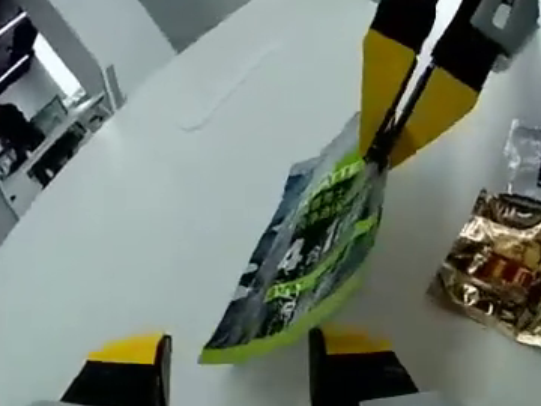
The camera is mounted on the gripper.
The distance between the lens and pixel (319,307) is 9.8 cm.
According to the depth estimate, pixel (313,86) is 31.4 cm from the camera.
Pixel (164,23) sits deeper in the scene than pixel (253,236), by 295.4 cm.
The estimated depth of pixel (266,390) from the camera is 13.3 cm.
